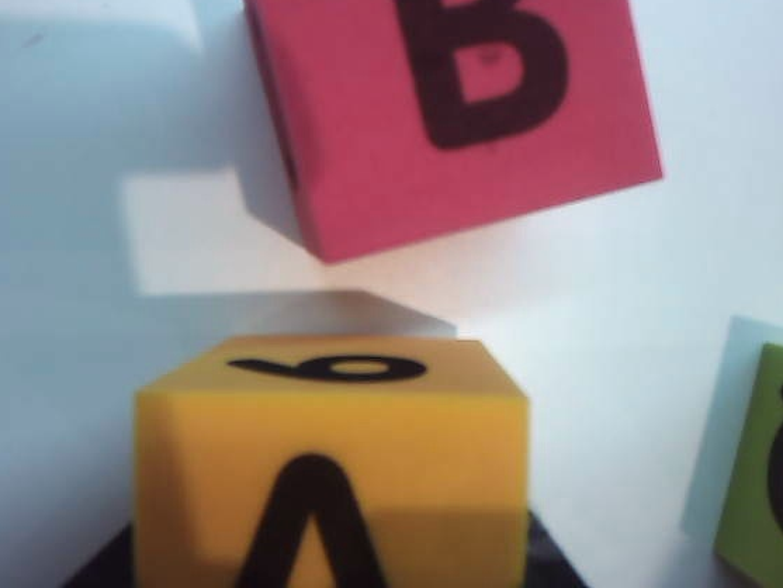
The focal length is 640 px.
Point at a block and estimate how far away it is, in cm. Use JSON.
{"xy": [302, 462], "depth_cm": 7.7}
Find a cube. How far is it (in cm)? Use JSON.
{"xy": [780, 523], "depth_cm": 13.7}
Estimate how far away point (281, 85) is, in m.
0.081
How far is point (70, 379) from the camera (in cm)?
12.3
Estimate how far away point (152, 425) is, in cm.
7.6
